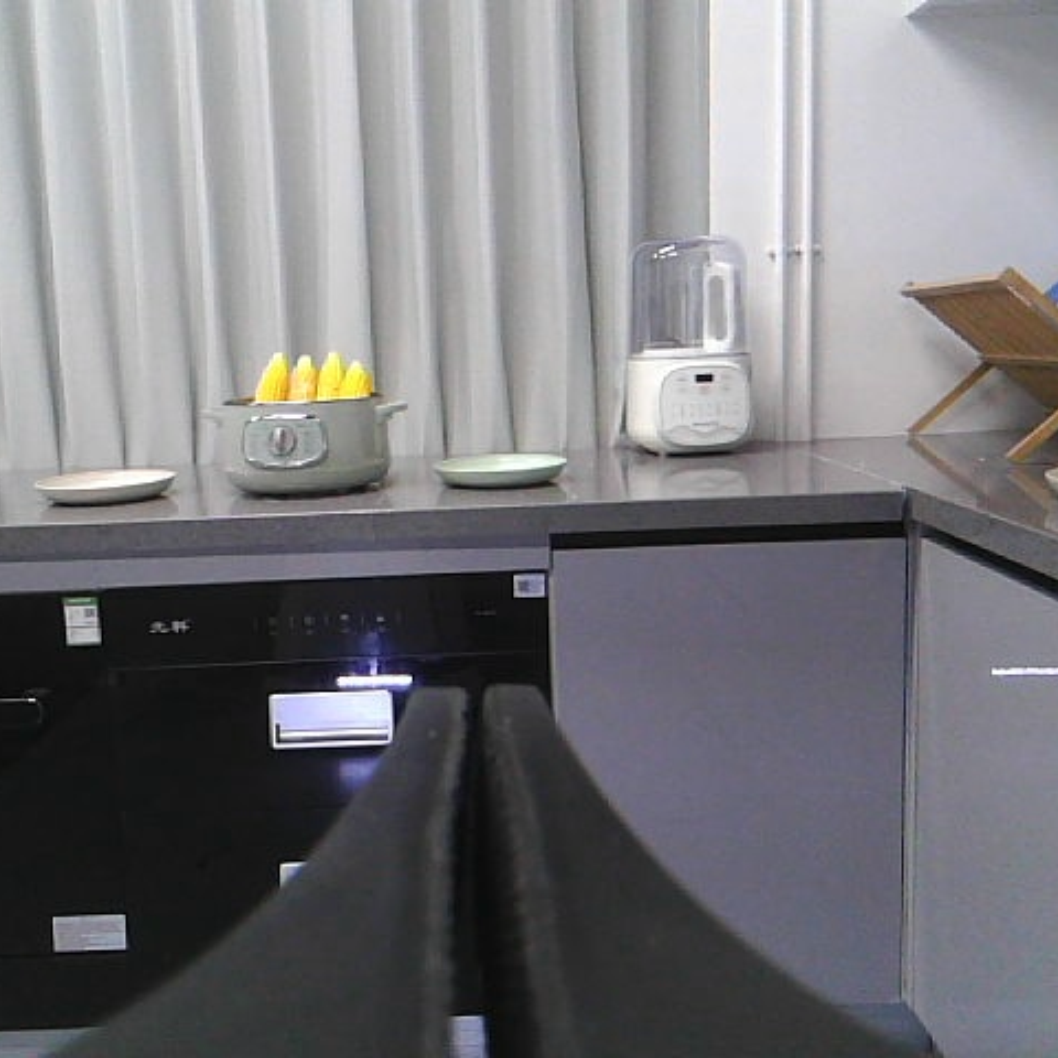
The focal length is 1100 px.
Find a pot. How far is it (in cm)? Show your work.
Location: (281, 446)
Opposite edges: (216, 448), (387, 442)
Span in pixels = √((387 - 216)² + (448 - 442)²) = 171 px
Real span ≈ 24.5 cm
Distance = focal length × real span / span in pixels = 1100 × 24.5 / 171 = 157.6 cm
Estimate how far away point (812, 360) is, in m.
2.011
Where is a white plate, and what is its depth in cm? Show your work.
Location: (505, 468)
Opposite edges: (437, 470), (560, 470)
Span in pixels = 560 - 437 = 123 px
Real span ≈ 17.6 cm
Distance = focal length × real span / span in pixels = 1100 × 17.6 / 123 = 157.4 cm
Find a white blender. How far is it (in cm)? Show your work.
Location: (686, 373)
Opposite edges: (688, 239), (688, 450)
Span in pixels = 450 - 239 = 211 px
Real span ≈ 35.4 cm
Distance = focal length × real span / span in pixels = 1100 × 35.4 / 211 = 184.5 cm
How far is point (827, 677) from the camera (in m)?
1.454
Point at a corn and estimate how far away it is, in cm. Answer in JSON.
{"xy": [305, 375], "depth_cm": 169.4}
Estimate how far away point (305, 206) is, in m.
1.981
